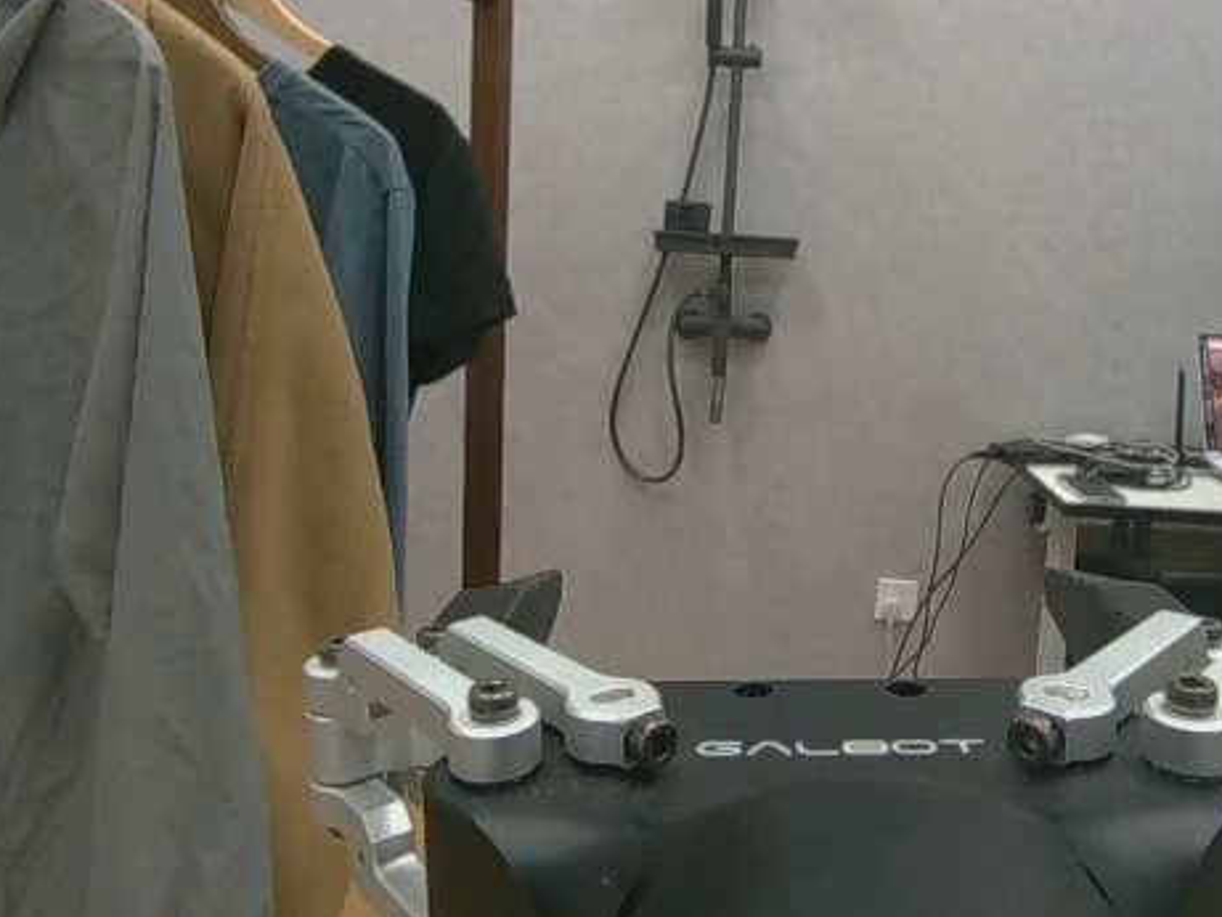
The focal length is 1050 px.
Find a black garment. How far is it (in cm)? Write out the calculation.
Pixel: (462, 290)
Edge pixels: (376, 68), (471, 355)
Apparent size = sqrt((471 - 376)**2 + (355 - 68)**2) = 302 px
Real size ~ 25.8 cm
Distance from the camera = focal length * real size / apparent size = 1050 * 25.8 / 302 = 89.7 cm
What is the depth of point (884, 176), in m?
2.107
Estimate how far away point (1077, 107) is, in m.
2.088
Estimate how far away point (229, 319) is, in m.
0.672
